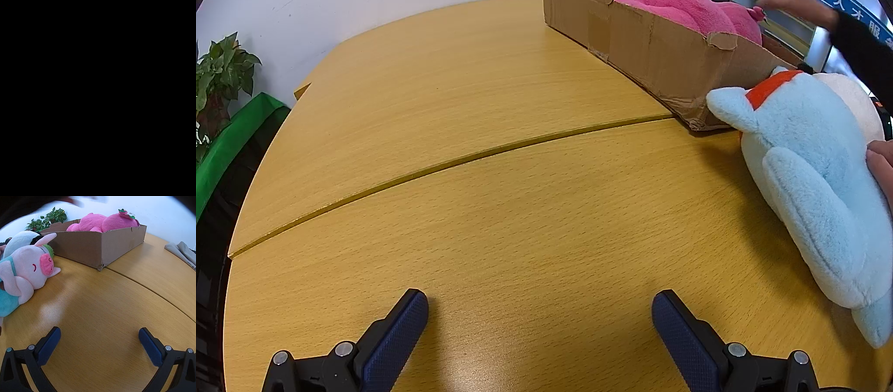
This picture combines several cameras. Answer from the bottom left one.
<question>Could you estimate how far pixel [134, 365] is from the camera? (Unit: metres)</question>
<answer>0.081 metres.</answer>
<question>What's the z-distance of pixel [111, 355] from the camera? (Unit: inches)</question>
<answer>3.6 inches.</answer>
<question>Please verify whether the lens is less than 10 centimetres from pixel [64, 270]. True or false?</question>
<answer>False.</answer>
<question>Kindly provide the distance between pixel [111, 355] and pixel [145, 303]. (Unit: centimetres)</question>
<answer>9.7 centimetres.</answer>
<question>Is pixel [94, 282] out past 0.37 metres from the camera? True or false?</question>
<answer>False.</answer>
